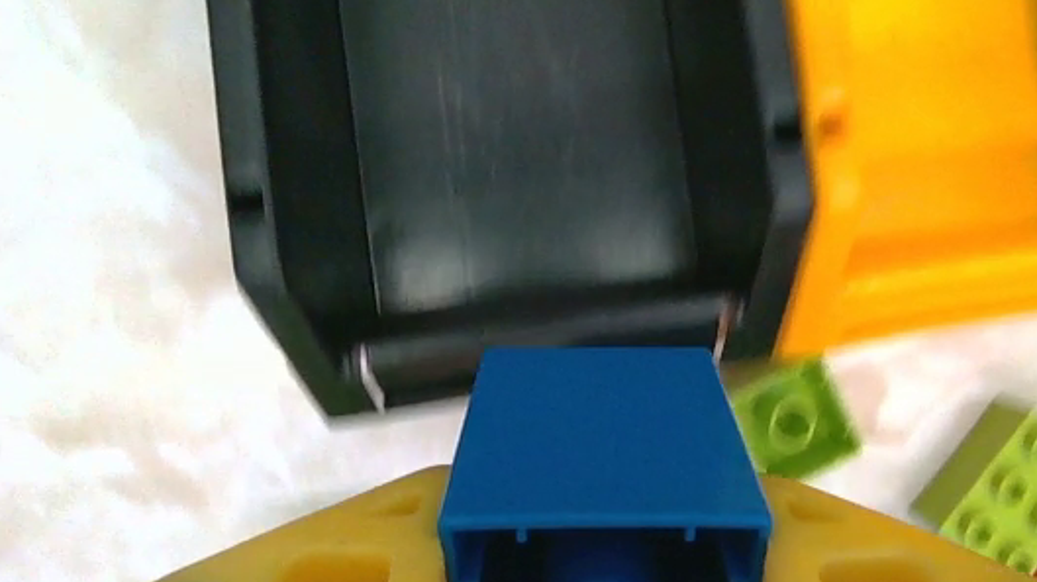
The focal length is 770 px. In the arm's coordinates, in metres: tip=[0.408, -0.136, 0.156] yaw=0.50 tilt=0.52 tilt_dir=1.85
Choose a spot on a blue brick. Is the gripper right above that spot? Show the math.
Blue brick: at (606, 473)
Where the gripper would land: (603, 515)
Offset right in the picture ≈ -0.002 m
Offset up in the picture ≈ 0.010 m
Picture right, in the arm's axes = (cos(yaw), sin(yaw)) = (cos(0.50), sin(0.50)) = (0.878, 0.479)
Picture up, in the arm's axes = (-sin(yaw), cos(yaw)) = (-0.479, 0.878)
Move = offset right · picture right + offset up · picture up = -0.002 · (0.878, 0.479) + 0.010 · (-0.479, 0.878) = (-0.007, 0.008) m
Goal = tip + move = (0.408, -0.136) + (-0.007, 0.008) = (0.401, -0.128) m
Distance to move = √((-0.007)² + 0.008²) = 0.011 m
Lined up (within 0.02 m)? 0.011 < 0.02, so yes
